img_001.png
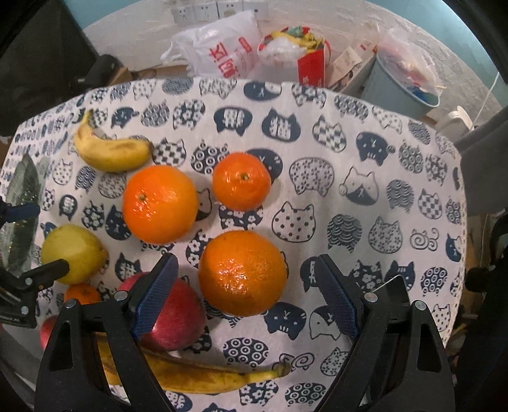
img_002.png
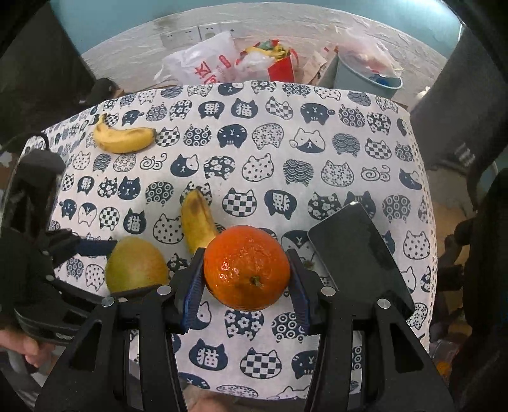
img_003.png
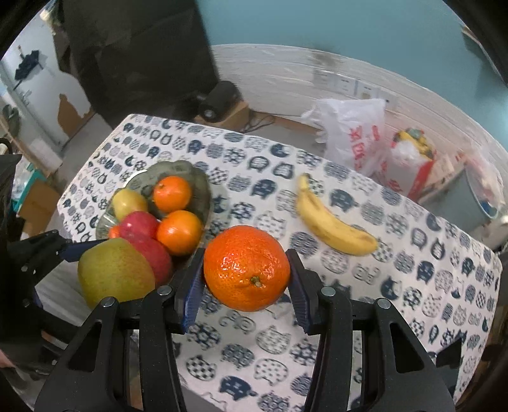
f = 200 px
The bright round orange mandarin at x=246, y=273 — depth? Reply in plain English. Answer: I'd say 8.4 centimeters.
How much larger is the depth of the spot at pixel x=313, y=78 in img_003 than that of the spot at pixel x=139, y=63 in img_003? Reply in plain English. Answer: Approximately 12.3 centimeters.
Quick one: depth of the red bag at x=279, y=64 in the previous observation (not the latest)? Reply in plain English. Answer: About 47.1 centimeters from the camera.
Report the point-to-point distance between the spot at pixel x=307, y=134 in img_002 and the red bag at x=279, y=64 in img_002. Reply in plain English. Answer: approx 40.5 centimeters
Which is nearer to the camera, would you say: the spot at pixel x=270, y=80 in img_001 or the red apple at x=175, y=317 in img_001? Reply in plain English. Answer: Pretty sure it's the red apple at x=175, y=317 in img_001.
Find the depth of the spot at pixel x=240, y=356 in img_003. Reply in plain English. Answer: That's 19.6 centimeters.
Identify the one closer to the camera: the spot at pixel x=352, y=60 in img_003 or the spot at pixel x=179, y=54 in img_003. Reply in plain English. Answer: That would be the spot at pixel x=352, y=60 in img_003.
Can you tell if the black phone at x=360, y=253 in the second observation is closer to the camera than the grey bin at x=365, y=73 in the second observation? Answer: Yep
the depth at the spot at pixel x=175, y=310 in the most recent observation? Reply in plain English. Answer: Depth: 6.8 centimeters.
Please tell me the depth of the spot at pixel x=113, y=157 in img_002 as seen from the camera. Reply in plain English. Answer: 25.8 centimeters.
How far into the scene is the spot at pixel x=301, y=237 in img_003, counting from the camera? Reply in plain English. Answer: It's about 26.2 centimeters away.
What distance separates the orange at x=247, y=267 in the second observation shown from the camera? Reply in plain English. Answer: The orange at x=247, y=267 in the second observation shown sits about 8.5 centimeters away.
